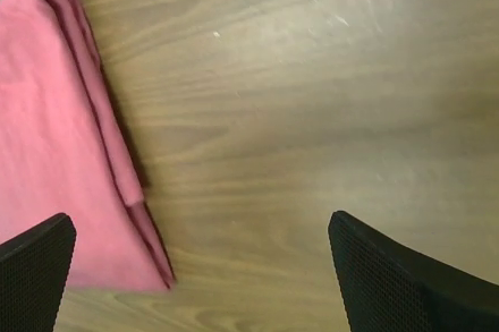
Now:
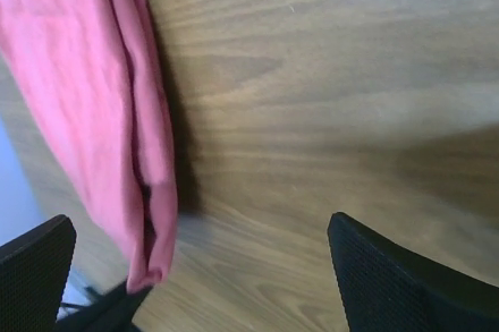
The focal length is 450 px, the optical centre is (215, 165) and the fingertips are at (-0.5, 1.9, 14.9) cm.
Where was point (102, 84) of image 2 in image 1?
[68, 131]
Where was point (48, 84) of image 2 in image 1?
out of view
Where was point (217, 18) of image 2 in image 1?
[174, 98]
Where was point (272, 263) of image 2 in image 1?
[211, 290]
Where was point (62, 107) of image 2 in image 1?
[2, 166]
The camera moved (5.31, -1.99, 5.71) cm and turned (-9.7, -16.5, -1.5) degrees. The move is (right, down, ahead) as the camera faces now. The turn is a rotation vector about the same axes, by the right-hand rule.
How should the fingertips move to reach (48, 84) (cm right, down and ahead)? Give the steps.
In image 1: out of view, so can't triangulate
Estimated depth ≈ 35.6 cm
Right of the camera = (x − centre x) × depth ÷ focal length = (48 − 215) × 35.6 ÷ 450 = -13.2 cm
Down from the camera = (y − centre y) × depth ÷ focal length = (84 − 165) × 35.6 ÷ 450 = -6.4 cm
Offset = (right, down, depth) − fingertips = (-13.2, -6.4, 35.6) − (-0.5, 1.9, 14.9) = (-12.7, -8.3, 20.7) cm
Between the fingers? no
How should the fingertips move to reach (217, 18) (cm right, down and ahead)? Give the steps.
In image 1: (174, 98)
Lens distortion: small
With the camera's turn undone = (174, 98) rotated by (9.7, 16.5, 1.5) degrees = (309, 16)
Disparity in x = 309 − 217 = 92 px
Pixels from centre = 309 − 215 = 94 px
Depth = (focal length × move right − pixels from centre × move ahead) ÷ disparity = (450 × 5.31 − 94 × 5.71) ÷ 92 = (2389.5 − 536.74) ÷ 92 = 1852.76 ÷ 92 = 20.1 cm
Right of the camera = (x − centre x) × depth ÷ focal length = (217 − 215) × 20.1 ÷ 450 = 0.1 cm
Down from the camera = (y − centre y) × depth ÷ focal length = (18 − 165) × 20.1 ÷ 450 = -6.6 cm
Offset = (right, down, depth) − fingertips = (0.1, -6.6, 20.1) − (-0.5, 1.9, 14.9) = (0.6, -8.5, 5.2) cm
Between the fingers? no
